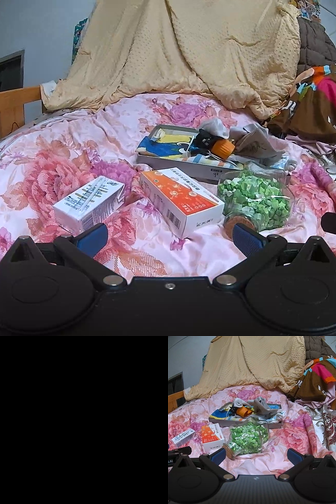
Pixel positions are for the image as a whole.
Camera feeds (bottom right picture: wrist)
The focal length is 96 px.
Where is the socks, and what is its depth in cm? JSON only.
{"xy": [262, 407], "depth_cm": 35.7}
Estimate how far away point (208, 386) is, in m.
0.823
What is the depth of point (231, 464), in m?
0.255
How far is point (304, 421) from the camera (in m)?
0.365
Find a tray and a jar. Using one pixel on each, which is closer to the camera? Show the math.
Tray: pixel (223, 422), depth ≈ 41.2 cm
Jar: pixel (249, 438), depth ≈ 28.5 cm
Depths: 28.5 < 41.2
Answer: jar
